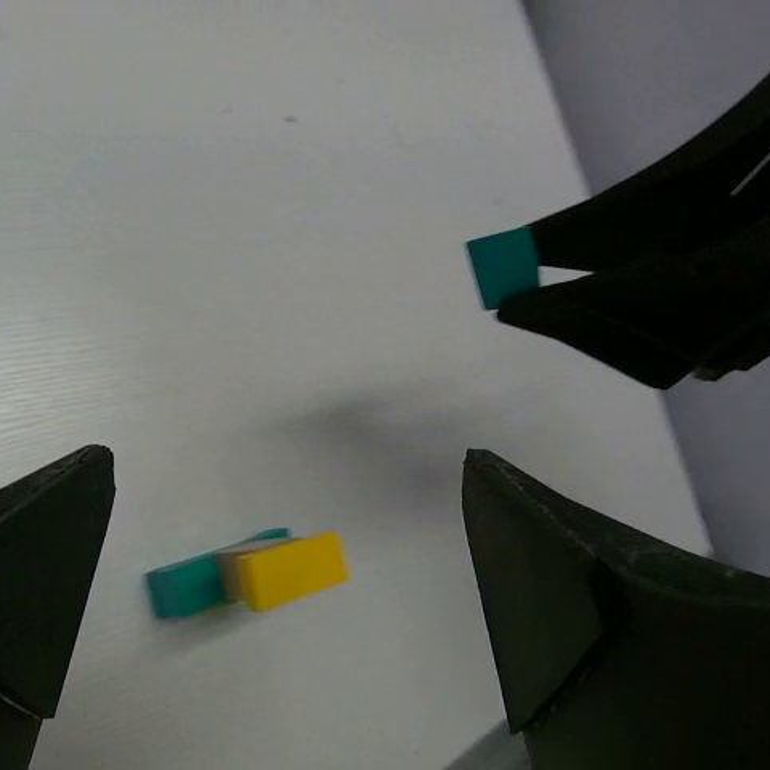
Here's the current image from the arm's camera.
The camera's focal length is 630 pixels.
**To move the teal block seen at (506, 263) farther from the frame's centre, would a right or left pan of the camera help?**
Left

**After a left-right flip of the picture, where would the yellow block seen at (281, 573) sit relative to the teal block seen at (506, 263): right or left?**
Right

